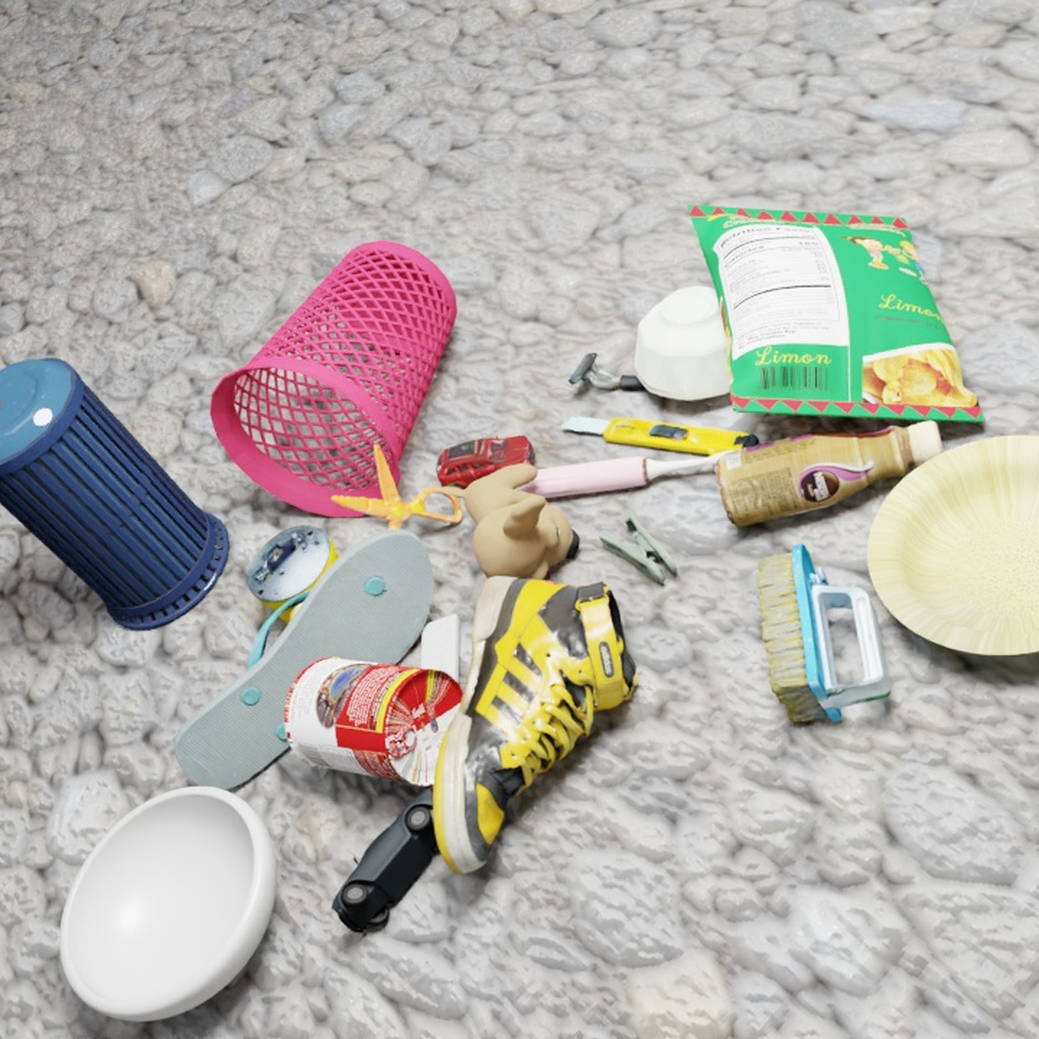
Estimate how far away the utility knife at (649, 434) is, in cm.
113.9
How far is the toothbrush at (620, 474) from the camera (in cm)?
112.1
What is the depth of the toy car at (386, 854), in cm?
96.0
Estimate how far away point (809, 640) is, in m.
0.907
